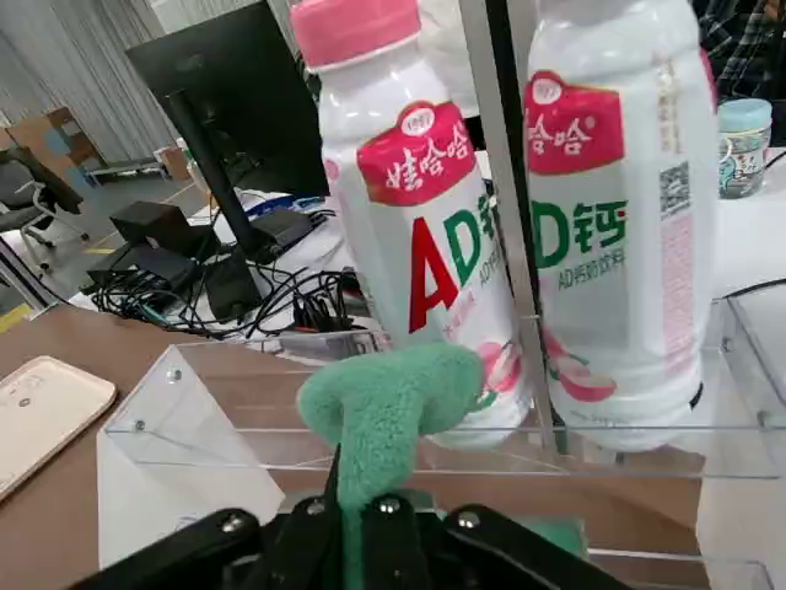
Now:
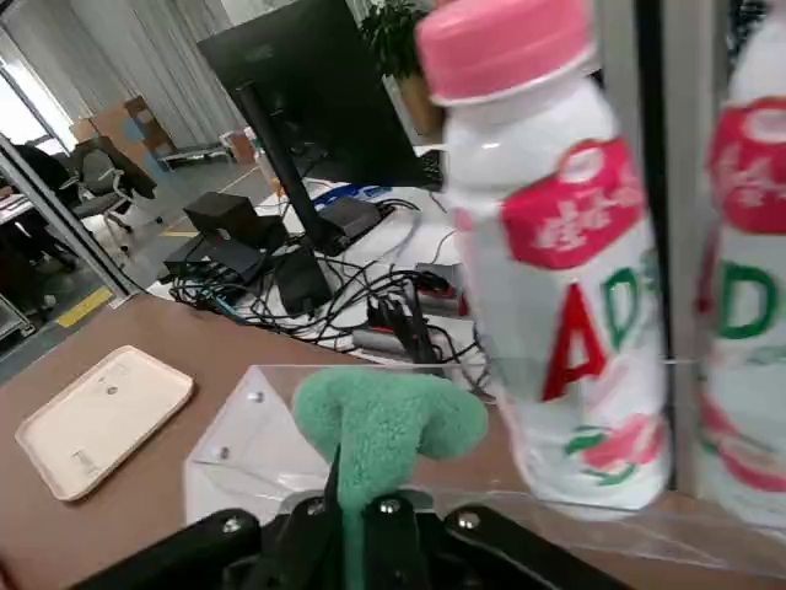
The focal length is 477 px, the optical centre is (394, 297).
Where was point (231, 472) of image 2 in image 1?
[147, 440]
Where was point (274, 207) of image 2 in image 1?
[206, 218]
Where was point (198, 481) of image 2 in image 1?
[111, 454]
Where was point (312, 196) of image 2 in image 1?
[246, 207]
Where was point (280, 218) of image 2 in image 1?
[212, 227]
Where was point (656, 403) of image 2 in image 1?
[507, 335]
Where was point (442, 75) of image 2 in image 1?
[306, 47]
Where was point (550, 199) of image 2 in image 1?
[395, 148]
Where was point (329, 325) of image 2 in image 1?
[257, 328]
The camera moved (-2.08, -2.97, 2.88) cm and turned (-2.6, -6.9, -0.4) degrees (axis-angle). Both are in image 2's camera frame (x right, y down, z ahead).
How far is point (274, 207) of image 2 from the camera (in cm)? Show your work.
Match in image 1: (206, 218)
Lens distortion: small
Corrected for the turn = (206, 218) rotated by (2.6, 6.9, 0.4) degrees = (269, 198)
Parallax in y = 198 - 207 = -9 px, too small to triangulate
Depth by eye: about 121.4 cm
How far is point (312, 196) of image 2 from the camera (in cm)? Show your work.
Match in image 1: (246, 207)
Lens distortion: small
Corrected for the turn = (246, 207) rotated by (2.6, 6.9, 0.4) degrees = (307, 187)
Parallax in y = 187 - 196 = -9 px, too small to triangulate
Depth by eye: about 121.1 cm
